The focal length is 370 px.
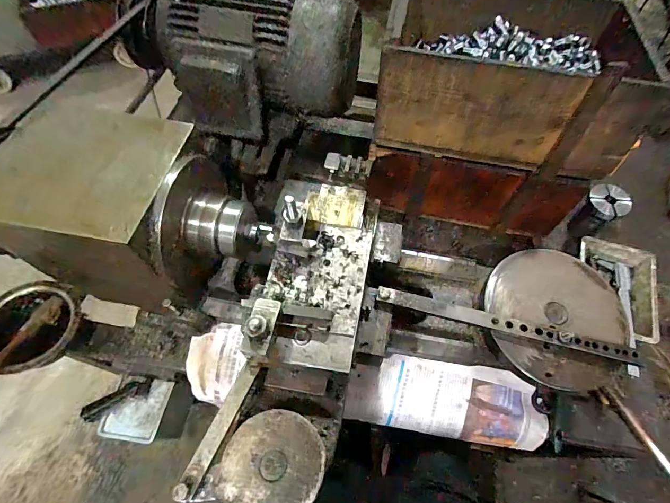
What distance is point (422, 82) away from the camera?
46.0 centimetres

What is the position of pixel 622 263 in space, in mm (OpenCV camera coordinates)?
(530, 22, 626)

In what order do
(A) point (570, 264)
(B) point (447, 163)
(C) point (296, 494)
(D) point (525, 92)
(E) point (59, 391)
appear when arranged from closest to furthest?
(C) point (296, 494), (D) point (525, 92), (A) point (570, 264), (B) point (447, 163), (E) point (59, 391)

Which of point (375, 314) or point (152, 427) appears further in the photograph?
point (152, 427)

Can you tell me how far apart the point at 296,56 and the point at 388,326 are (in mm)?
428

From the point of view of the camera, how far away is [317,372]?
41.1 centimetres

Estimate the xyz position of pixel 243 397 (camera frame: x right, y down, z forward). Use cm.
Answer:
(-9.4, 15.2, 39.0)

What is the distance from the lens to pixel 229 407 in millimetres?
384

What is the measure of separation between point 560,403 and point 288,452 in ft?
1.351

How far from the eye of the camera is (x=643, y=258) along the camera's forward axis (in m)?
0.607

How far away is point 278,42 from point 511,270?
481mm

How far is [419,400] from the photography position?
1.731 ft

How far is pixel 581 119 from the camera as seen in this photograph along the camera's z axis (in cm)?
43.9

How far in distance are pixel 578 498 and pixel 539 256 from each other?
3.041 ft

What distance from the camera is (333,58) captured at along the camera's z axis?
567mm

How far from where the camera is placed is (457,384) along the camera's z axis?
1.708 ft

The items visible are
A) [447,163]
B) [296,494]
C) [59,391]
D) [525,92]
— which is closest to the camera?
[296,494]

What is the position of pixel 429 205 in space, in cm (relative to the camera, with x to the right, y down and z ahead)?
(17.3, -8.2, 64.7)

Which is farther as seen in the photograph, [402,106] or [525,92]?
[402,106]

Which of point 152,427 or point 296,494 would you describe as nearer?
point 296,494

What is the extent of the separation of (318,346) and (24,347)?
461mm

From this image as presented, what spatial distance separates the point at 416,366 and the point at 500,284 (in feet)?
0.563

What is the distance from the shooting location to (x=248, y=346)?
1.150ft
